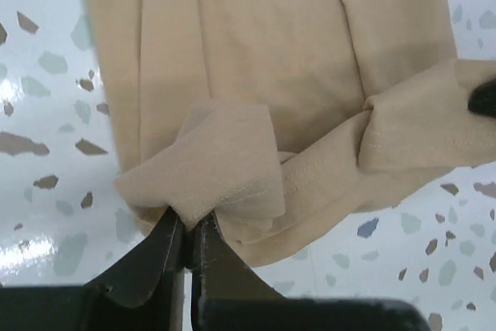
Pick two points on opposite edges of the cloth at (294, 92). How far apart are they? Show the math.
Actual span ≈ 19.9 cm
Edge pixels: (106, 92), (470, 92)
Apparent span = 470 - 106 = 364 px
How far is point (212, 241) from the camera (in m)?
0.104
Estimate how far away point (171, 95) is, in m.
0.224
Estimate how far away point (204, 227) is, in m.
0.117
